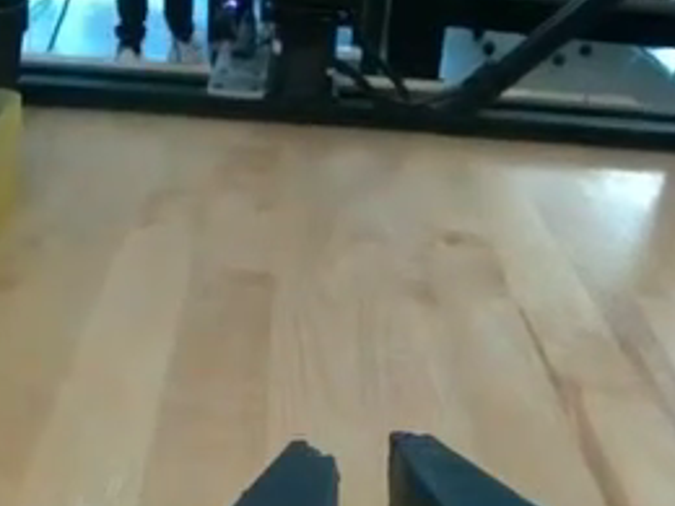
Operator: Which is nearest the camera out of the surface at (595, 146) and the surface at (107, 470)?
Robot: The surface at (107, 470).
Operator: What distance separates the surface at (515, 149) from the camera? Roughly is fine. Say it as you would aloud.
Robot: Seventy-five centimetres.
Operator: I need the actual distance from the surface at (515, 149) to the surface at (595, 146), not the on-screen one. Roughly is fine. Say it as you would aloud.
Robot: Eight centimetres.
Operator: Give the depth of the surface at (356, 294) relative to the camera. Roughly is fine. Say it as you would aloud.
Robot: Forty-eight centimetres.
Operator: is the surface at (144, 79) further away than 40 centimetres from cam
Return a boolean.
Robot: True
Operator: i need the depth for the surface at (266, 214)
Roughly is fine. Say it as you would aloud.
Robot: Fifty-eight centimetres.
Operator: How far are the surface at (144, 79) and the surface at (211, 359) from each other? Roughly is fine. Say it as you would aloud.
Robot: Forty-five centimetres.
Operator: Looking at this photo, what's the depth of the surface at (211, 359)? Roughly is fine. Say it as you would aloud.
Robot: Forty-one centimetres.
